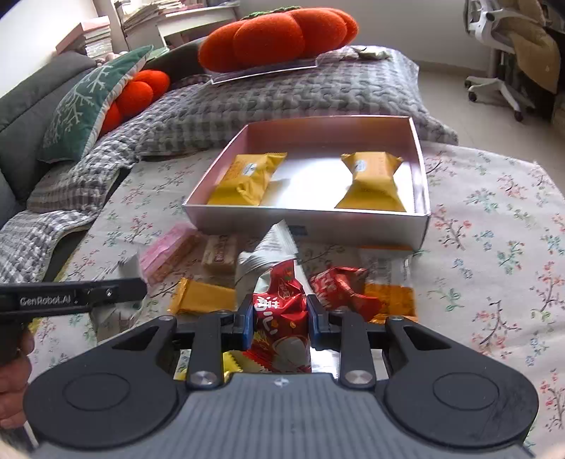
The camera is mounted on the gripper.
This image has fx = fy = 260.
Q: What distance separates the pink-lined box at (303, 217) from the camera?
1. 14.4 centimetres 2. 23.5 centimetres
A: 2. 23.5 centimetres
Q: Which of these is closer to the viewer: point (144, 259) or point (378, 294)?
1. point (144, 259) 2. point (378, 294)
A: 2. point (378, 294)
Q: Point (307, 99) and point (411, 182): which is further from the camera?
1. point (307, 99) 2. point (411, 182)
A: 1. point (307, 99)
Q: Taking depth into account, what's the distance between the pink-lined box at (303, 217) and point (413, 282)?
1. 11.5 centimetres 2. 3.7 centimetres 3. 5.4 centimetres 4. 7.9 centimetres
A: 1. 11.5 centimetres
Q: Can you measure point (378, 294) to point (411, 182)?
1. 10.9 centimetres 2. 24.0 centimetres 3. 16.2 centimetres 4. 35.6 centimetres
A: 3. 16.2 centimetres
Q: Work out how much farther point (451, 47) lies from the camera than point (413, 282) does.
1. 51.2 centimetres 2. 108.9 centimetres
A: 2. 108.9 centimetres
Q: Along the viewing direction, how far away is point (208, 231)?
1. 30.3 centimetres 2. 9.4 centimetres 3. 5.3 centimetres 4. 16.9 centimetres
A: 1. 30.3 centimetres
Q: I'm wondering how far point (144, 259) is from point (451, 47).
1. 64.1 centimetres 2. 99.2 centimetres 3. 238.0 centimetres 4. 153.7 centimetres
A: 3. 238.0 centimetres
